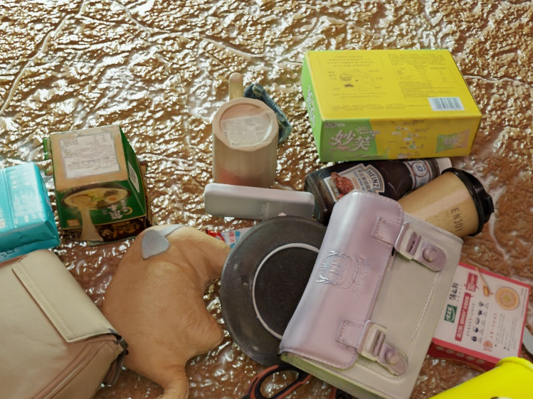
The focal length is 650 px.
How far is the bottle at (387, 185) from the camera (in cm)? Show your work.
Opposite edges: (315, 207), (449, 159)
Real size ≈ 18.7 cm
Apparent size = √((449 - 315)² + (207 - 159)²) = 142 px
Depth = focal length · real size / apparent size = 650 · 18.7 / 142 = 85.6 cm
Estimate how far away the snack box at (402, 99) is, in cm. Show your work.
Opposite edges: (308, 116), (479, 110)
Real size ≈ 22.9 cm
Apparent size = √((479 - 308)² + (116 - 110)²) = 171 px
Depth = focal length · real size / apparent size = 650 · 22.9 / 171 = 87.0 cm
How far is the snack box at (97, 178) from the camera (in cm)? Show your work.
Opposite edges: (87, 128), (110, 242)
Real size ≈ 13.6 cm
Apparent size = √((110 - 87)² + (242 - 128)²) = 116 px
Depth = focal length · real size / apparent size = 650 · 13.6 / 116 = 76.2 cm
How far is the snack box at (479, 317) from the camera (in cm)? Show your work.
Opposite edges: (499, 274), (469, 366)
Real size ≈ 11.6 cm
Apparent size = √((499 - 469)² + (366 - 274)²) = 97 px
Depth = focal length · real size / apparent size = 650 · 11.6 / 97 = 77.7 cm
